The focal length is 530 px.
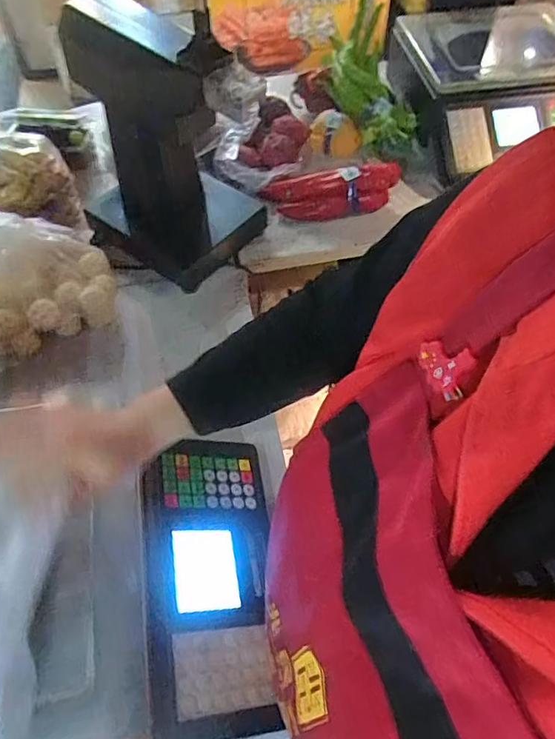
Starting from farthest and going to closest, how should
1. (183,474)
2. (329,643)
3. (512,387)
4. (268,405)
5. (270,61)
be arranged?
(270,61)
(183,474)
(268,405)
(329,643)
(512,387)

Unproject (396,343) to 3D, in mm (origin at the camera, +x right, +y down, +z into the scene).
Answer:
(67, -15, 299)

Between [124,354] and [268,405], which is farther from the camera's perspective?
[124,354]

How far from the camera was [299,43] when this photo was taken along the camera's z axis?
226.1cm

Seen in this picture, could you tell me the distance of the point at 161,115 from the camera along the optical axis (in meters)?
0.75

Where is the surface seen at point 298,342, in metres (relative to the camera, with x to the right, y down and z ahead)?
(0.020, -0.025, 0.488)

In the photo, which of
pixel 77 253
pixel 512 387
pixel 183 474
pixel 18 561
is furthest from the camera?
pixel 77 253

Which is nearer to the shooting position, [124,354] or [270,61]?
[124,354]

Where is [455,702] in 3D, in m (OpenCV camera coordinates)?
(0.075, 0.141, 0.226)

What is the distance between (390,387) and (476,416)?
8.2 cm

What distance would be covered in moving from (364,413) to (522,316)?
105 mm

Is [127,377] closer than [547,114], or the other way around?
[127,377]

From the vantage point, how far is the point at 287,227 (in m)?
0.97

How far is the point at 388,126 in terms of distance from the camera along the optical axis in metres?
1.03

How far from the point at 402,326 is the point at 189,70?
0.55m

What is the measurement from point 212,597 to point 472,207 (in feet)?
1.52

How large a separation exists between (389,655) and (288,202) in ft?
2.77

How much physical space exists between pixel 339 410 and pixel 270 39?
2389mm

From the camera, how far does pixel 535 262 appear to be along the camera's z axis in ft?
0.82

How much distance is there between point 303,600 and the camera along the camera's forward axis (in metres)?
0.34

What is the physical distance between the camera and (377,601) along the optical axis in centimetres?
26.5

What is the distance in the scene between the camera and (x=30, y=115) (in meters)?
1.04

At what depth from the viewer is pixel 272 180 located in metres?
0.98
